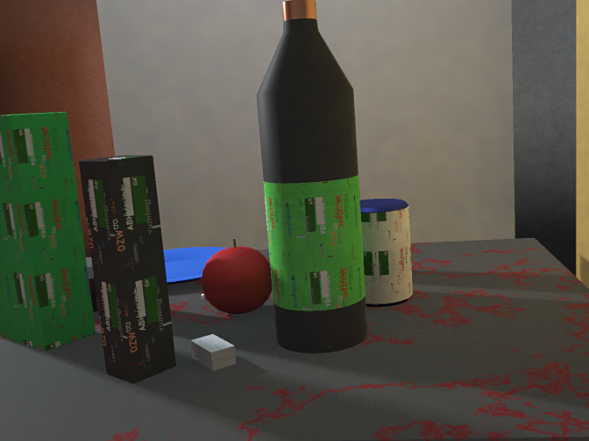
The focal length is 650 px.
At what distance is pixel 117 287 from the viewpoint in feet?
1.78

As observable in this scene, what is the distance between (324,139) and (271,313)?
0.781ft

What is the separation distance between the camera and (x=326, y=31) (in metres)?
1.19

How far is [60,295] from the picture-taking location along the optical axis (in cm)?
66.2

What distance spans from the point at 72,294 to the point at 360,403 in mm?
339

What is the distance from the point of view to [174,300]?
2.609 feet

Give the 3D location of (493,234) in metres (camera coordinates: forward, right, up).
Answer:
(1.214, 0.378, -0.027)

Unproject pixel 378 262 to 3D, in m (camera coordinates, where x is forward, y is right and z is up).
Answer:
(0.691, 0.089, -0.045)

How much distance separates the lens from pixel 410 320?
2.139 feet

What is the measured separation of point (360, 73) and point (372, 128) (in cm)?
10.4

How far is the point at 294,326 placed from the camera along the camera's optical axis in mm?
589

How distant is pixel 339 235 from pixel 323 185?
0.05 meters

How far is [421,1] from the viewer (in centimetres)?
116.0

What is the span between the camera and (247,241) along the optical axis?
4.224 feet

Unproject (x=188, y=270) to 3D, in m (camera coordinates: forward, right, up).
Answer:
(0.926, -0.149, -0.071)

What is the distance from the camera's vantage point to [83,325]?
0.68 meters
